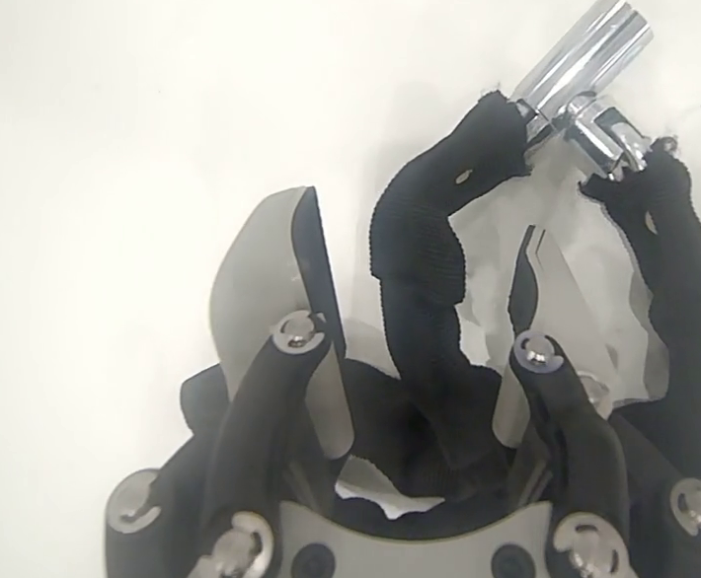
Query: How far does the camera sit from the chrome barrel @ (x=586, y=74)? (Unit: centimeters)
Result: 11.5
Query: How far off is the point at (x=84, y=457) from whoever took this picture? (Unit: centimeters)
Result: 26.3
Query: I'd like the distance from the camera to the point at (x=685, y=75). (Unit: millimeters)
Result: 115
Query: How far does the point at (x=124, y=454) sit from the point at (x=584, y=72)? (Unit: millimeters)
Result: 258
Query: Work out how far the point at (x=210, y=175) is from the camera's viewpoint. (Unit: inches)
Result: 7.4
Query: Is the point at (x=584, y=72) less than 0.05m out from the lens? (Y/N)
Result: N
